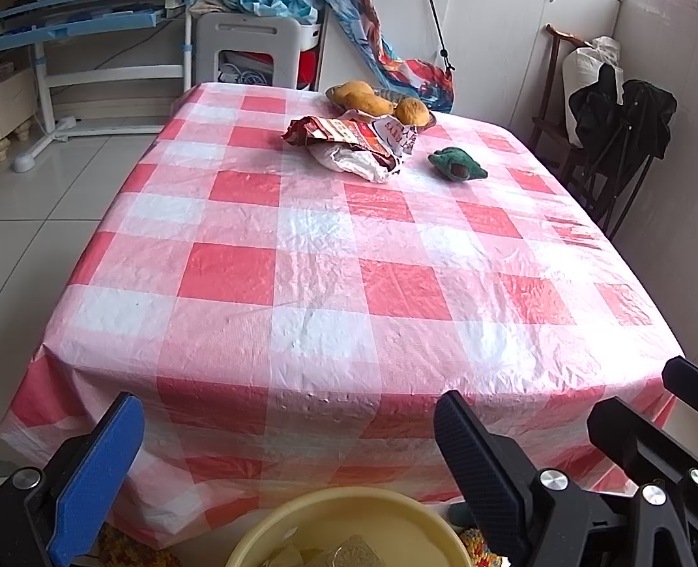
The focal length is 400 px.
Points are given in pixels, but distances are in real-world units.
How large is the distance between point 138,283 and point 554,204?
440mm

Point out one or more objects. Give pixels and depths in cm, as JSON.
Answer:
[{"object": "yellow bin", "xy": [446, 529], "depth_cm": 29.8}, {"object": "crumpled wrappers", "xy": [355, 145], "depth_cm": 36.2}, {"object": "desk", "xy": [342, 268], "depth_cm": 26.5}]

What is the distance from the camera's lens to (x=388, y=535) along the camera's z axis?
1.145 ft

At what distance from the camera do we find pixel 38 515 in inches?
2.04

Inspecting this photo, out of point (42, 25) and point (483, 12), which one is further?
point (483, 12)

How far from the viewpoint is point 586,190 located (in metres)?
1.295

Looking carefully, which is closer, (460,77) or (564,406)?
(564,406)

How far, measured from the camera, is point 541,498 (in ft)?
0.228

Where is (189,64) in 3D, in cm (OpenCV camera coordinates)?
(-50.9, -74.5, 112.6)

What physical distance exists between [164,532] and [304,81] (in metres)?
1.312

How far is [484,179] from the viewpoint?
435 mm

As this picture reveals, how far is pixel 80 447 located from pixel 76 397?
0.454 feet

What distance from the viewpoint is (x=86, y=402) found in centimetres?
18.0

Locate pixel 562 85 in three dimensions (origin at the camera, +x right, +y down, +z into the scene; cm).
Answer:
(87.6, -76.6, 128.8)

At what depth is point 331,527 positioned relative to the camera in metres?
0.355

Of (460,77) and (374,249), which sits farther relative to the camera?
(460,77)

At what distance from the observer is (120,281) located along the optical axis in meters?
0.210

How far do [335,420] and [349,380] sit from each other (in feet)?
0.082
